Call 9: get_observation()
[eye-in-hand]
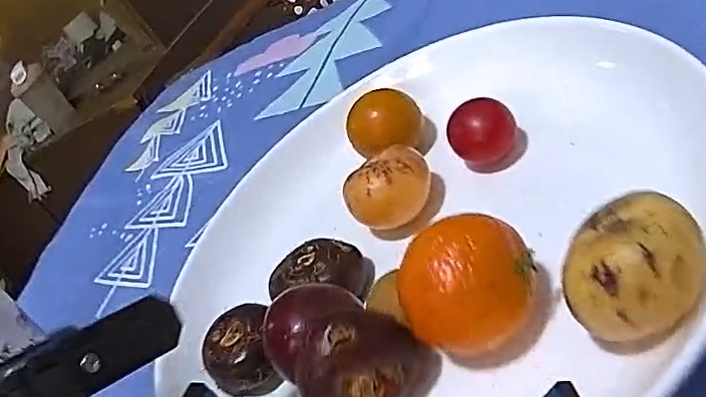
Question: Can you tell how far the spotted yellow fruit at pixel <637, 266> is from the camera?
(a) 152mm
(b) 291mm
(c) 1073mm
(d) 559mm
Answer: a

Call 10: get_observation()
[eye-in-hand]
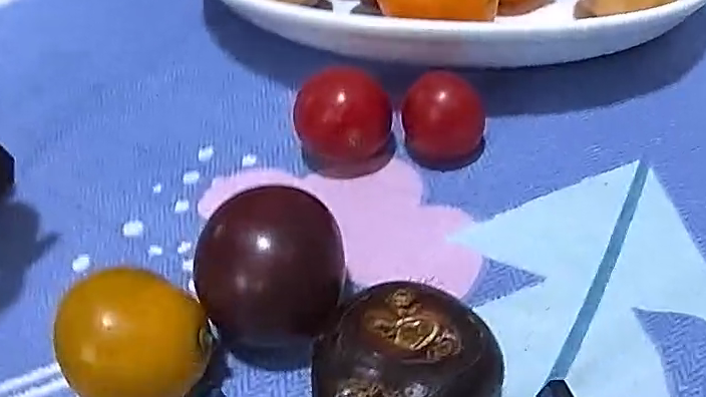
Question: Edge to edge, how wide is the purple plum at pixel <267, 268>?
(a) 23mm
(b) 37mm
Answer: b

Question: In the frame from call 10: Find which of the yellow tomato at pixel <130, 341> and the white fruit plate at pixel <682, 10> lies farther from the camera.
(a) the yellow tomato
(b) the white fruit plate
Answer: b

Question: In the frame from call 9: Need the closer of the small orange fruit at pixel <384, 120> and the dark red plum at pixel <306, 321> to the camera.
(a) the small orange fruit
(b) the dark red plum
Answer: b

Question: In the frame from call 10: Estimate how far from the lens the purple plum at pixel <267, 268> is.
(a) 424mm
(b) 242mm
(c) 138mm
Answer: c

